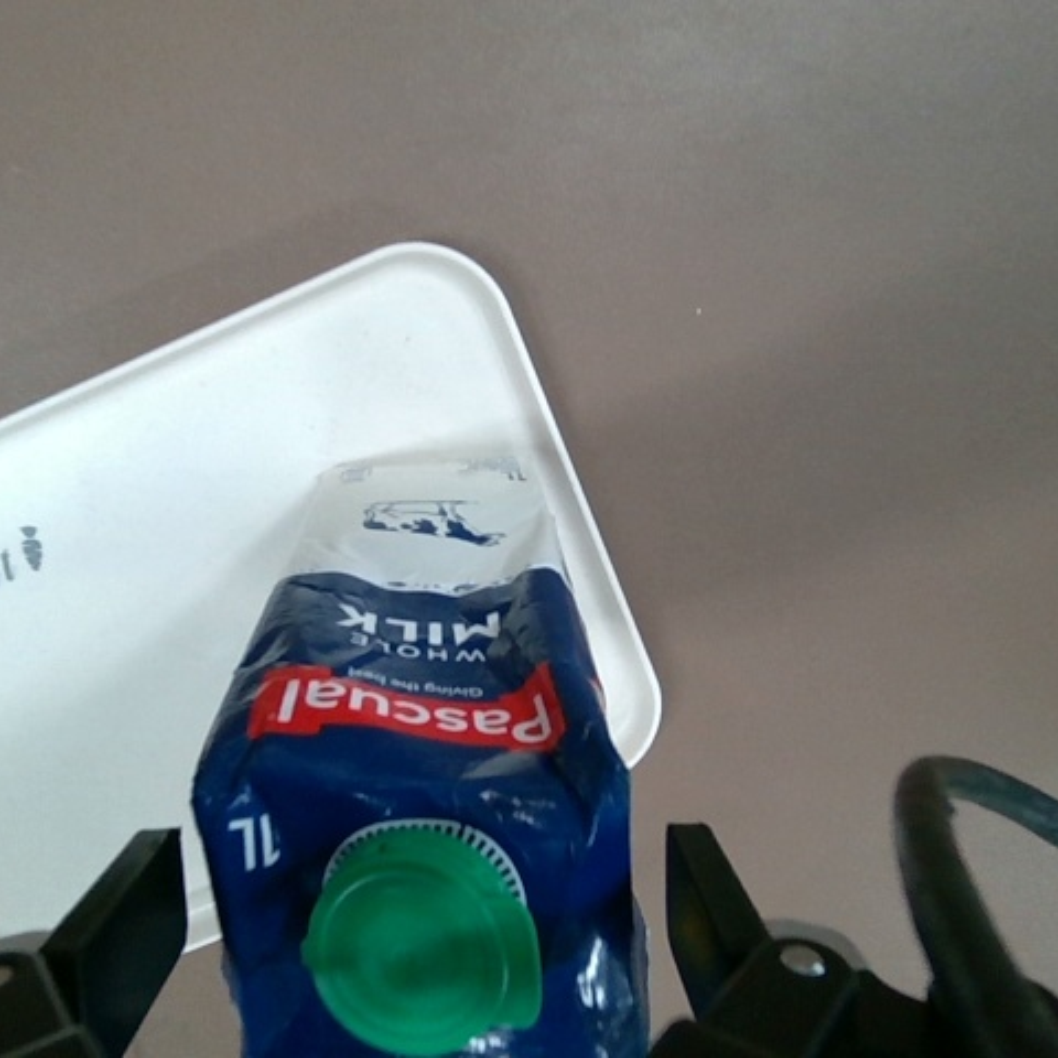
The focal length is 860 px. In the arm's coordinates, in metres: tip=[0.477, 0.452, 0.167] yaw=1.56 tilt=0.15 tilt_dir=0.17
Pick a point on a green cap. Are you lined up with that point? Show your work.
Green cap: pixel (422, 951)
Where the gripper would land: (425, 842)
Offset right in the picture ≈ 0.001 m
Offset up in the picture ≈ 0.015 m (measured in the arm's xy plane; from this camera angle, the point appears below the landing spot)
Picture right, in the arm's axes = (cos(yaw), sin(yaw)) = (cos(1.56), sin(1.56)) = (0.011, 1.000)
Picture up, in the arm's axes = (-sin(yaw), cos(yaw)) = (-1.000, 0.011)
Move = offset right * picture right + offset up * picture up = 0.001 * (0.011, 1.000) + 0.015 * (-1.000, 0.011) = (-0.015, 0.001) m
Goal = tip + move = (0.477, 0.452) + (-0.015, 0.001) = (0.462, 0.453) m
Length of the move = sqrt((-0.015)^2 + 0.001^2) = 0.015 m
Lined up (within 0.02 m)? 0.015 < 0.02, so yes
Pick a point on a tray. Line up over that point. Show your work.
Tray: pixel (104, 664)
Where the gripper would land: (425, 842)
Offset right in the picture ≈ -0.120 m
Offset up in the picture ≈ -0.024 m (measured in the arm's xy plane; from this camera angle, the point appears above the landing spot)
Picture right, in the arm's axes = (cos(yaw), sin(yaw)) = (cos(1.56), sin(1.56)) = (0.011, 1.000)
Picture up, in the arm's axes = (-sin(yaw), cos(yaw)) = (-1.000, 0.011)
Move = offset right * picture right + offset up * picture up = -0.120 * (0.011, 1.000) + (-0.024) * (-1.000, 0.011) = (0.023, -0.120) m
Goal = tip + move = (0.477, 0.452) + (0.023, -0.120) = (0.500, 0.332) m
Length of the move = sqrt(0.023^2 + (-0.120)^2) = 0.122 m
Already lined up (within 0.02 m)? 0.122 >= 0.02, so no
